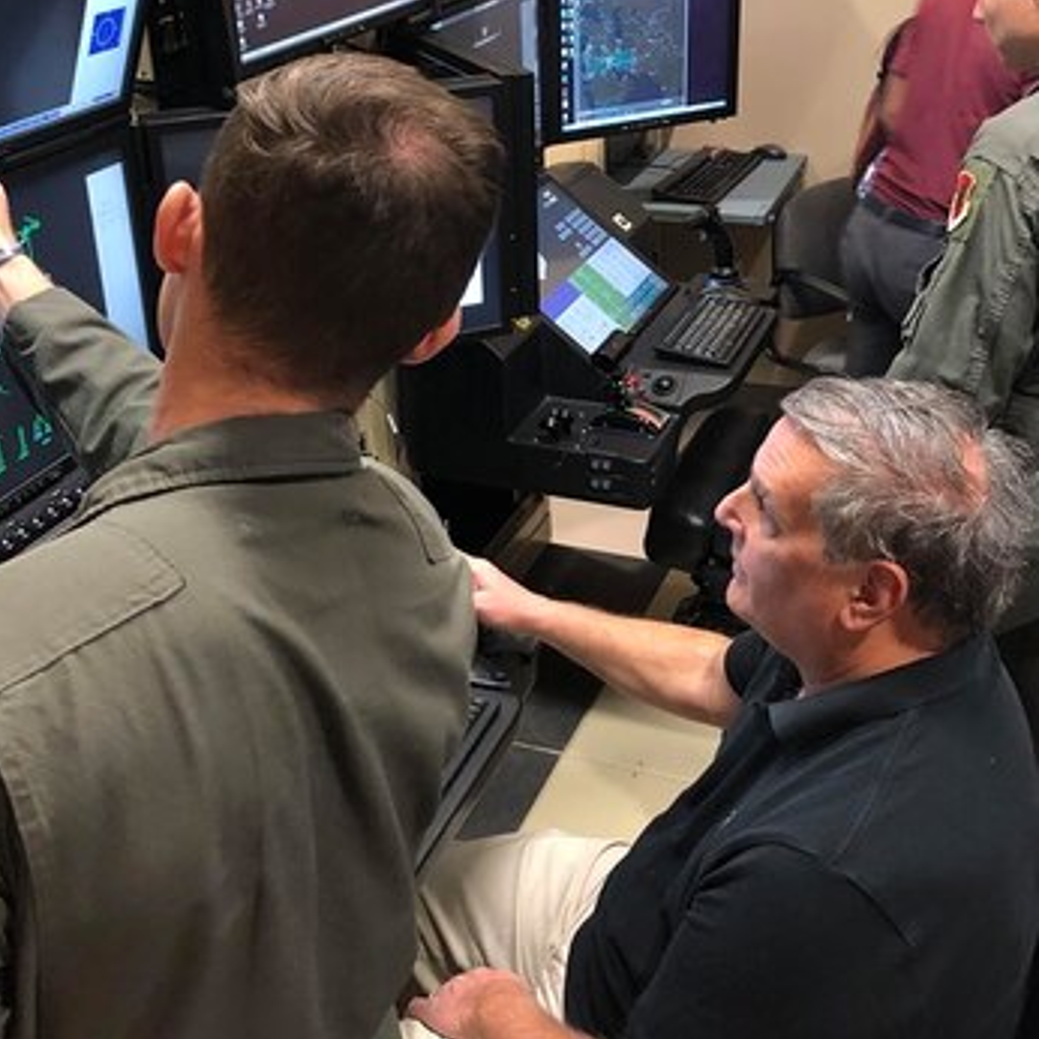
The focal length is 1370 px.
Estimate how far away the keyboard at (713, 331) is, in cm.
282.0
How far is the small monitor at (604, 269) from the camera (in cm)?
275.2
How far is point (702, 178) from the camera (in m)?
3.914
